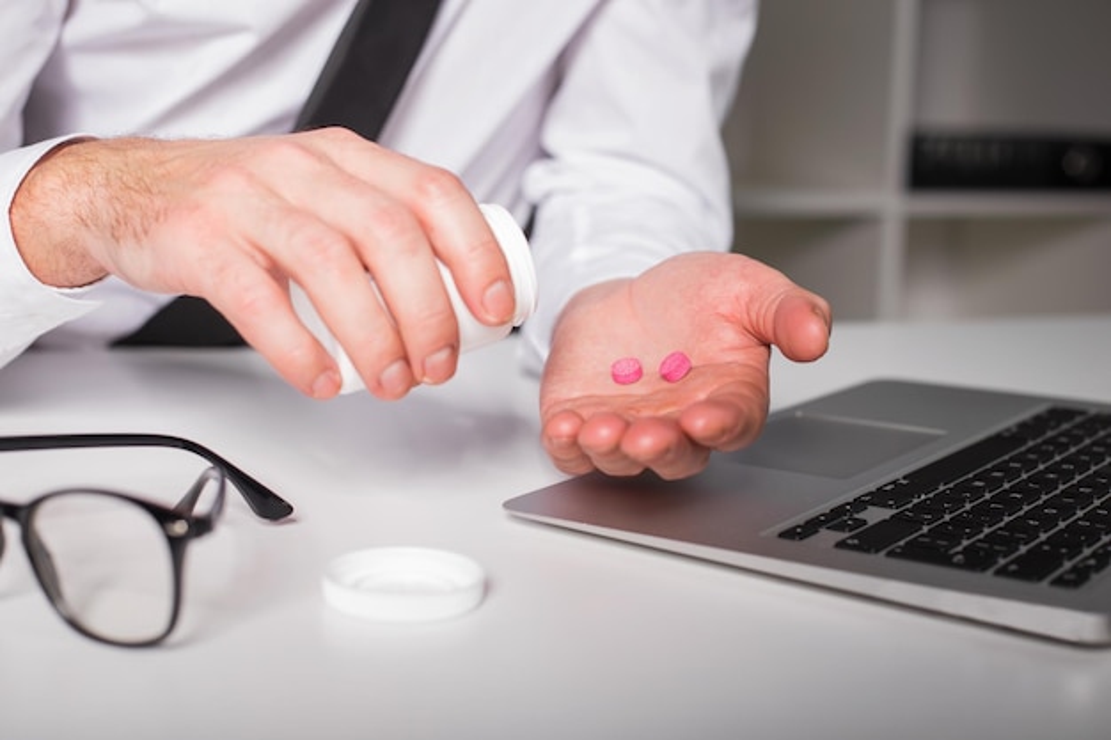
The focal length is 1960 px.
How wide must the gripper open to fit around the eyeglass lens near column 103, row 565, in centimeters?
4.9 centimeters

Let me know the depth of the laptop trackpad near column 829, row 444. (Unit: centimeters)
71.4 centimeters

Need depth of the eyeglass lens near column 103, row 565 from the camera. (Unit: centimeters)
54.6 centimeters

